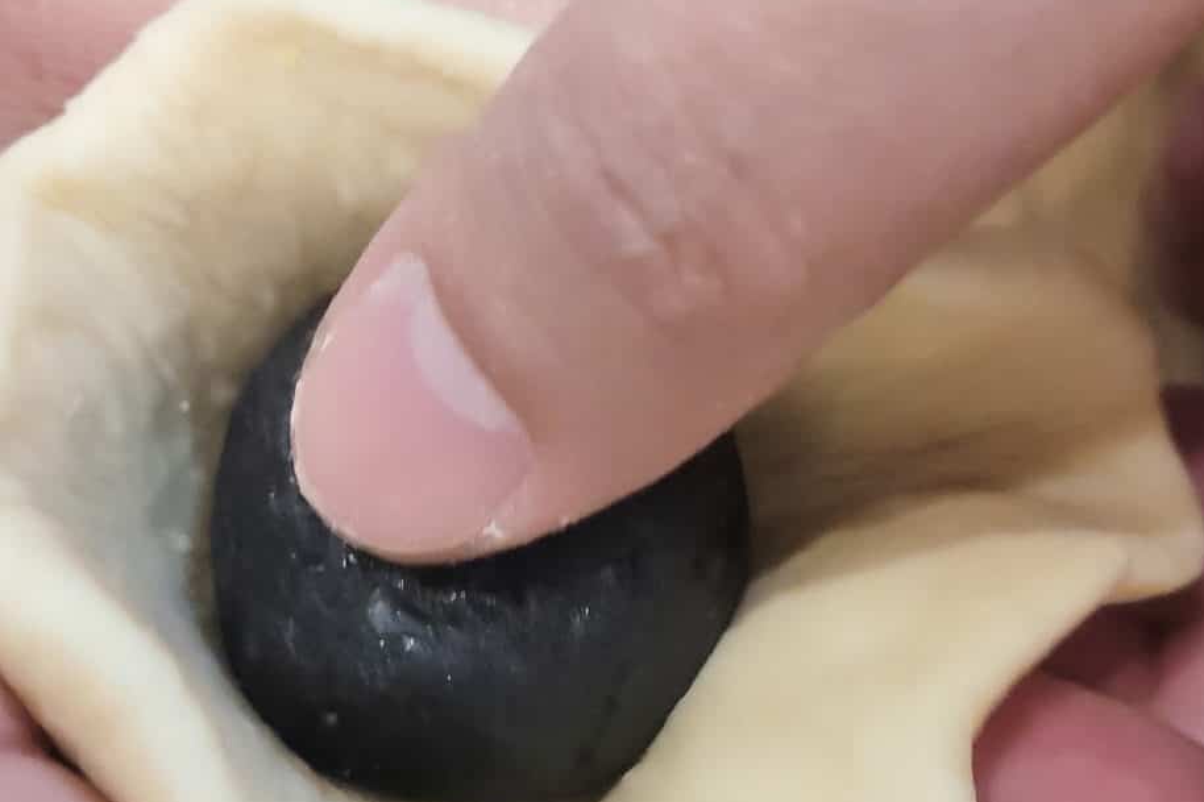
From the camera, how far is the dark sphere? That's 13.8cm.
